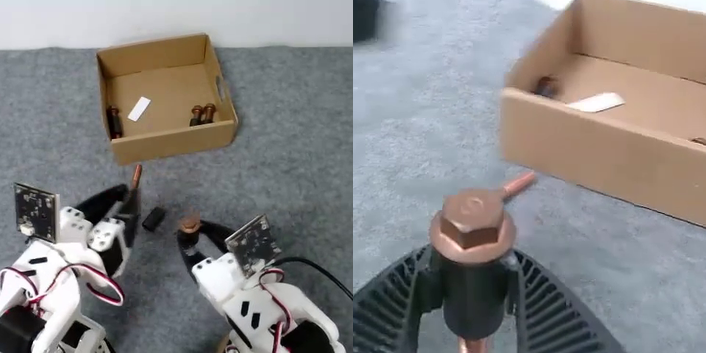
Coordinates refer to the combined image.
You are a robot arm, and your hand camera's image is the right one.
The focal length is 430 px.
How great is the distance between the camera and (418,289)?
112 mm

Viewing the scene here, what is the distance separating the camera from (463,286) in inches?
4.67

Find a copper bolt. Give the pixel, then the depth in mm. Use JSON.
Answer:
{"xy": [471, 223], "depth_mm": 110}

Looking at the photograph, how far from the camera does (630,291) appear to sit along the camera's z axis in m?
0.285

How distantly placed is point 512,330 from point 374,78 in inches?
11.33

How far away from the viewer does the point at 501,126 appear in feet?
1.095

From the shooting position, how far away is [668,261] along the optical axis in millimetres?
303

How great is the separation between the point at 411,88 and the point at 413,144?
0.260ft

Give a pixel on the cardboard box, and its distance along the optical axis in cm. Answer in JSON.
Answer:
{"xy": [632, 165], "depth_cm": 30.8}

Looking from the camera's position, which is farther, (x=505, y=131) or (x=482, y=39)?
(x=482, y=39)

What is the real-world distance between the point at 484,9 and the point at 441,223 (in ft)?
1.562

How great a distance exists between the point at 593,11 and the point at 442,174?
0.232 meters

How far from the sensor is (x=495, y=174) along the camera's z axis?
346 mm

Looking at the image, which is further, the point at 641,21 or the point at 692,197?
the point at 641,21

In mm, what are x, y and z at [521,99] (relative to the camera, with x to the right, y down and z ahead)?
(-6, -55, 307)

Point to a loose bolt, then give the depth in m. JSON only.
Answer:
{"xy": [517, 182], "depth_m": 0.332}

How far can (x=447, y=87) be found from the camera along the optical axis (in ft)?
1.376

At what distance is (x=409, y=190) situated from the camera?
32.8 centimetres

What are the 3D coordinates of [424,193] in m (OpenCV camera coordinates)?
(-0.081, 0.014, 0.327)

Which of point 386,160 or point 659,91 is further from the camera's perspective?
point 659,91
